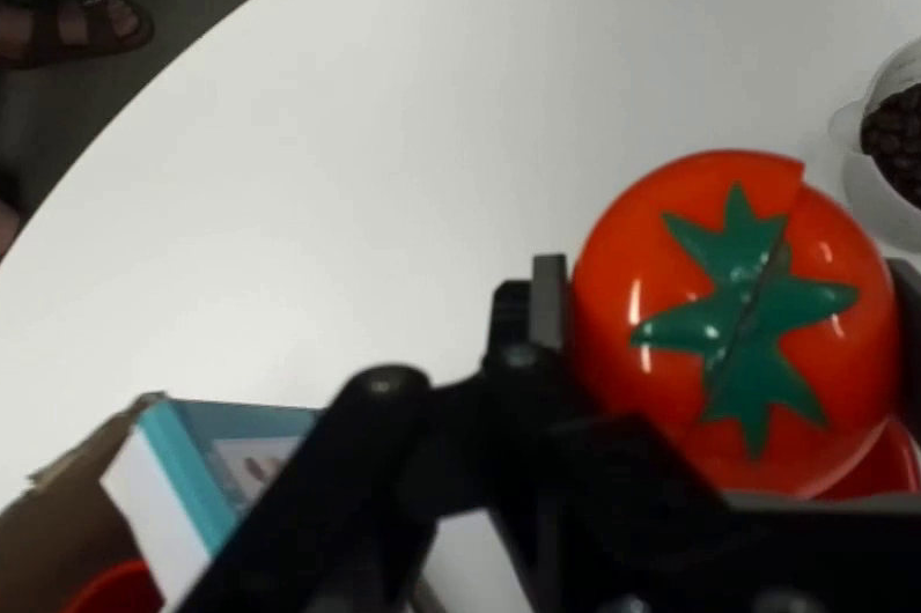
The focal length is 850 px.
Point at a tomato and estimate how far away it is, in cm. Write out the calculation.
Position in the image: (734, 326)
Opposite edges: (621, 194), (860, 459)
Size in pixels = √((860 − 621)² + (459 − 194)²) = 357 px
Real size ≈ 6.1 cm
Depth = focal length × real size / size in pixels = 850 × 6.1 / 357 = 14.5 cm
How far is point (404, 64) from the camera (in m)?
0.47
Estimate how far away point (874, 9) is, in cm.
43.1
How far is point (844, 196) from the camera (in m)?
0.41
